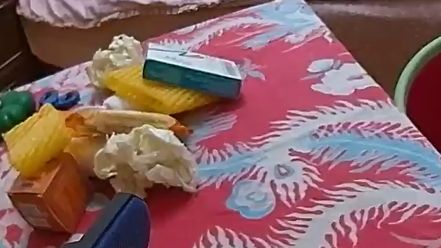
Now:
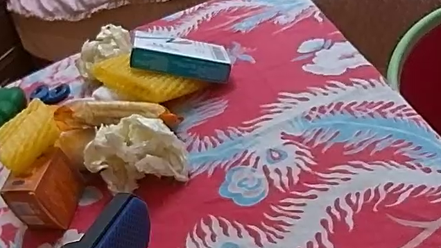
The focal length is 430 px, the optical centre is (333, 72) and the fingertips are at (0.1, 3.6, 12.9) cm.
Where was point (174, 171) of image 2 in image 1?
[182, 182]
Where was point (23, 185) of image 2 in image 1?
[32, 187]
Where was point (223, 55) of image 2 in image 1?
[234, 71]
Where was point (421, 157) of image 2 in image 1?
[425, 178]
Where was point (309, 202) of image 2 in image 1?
[315, 217]
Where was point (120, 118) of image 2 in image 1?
[131, 127]
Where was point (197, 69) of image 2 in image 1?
[208, 84]
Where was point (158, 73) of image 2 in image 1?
[170, 85]
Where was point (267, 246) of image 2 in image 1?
out of view
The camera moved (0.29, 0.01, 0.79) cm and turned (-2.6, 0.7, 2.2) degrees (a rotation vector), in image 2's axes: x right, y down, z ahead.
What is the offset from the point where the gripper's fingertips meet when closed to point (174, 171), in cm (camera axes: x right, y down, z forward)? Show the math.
Same point in image 1: (182, 182)
Lens distortion: too large to triangulate
Depth by eye ≈ 27.2 cm
Right of the camera ≈ -10.8 cm
Down from the camera ≈ 6.7 cm
Offset = (right, down, depth) - fingertips = (-10.8, 6.7, 27.2) - (0.1, 3.6, 12.9) = (-10.9, 3.1, 14.3) cm
Between the fingers? no
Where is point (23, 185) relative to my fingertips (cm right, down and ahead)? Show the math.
Same point in image 1: (32, 187)
Lens distortion: too large to triangulate
Depth by eye ≈ 23.6 cm
Right of the camera ≈ -21.7 cm
Down from the camera ≈ 7.9 cm
Offset = (right, down, depth) - fingertips = (-21.7, 7.9, 23.6) - (0.1, 3.6, 12.9) = (-21.8, 4.3, 10.7) cm
Between the fingers? no
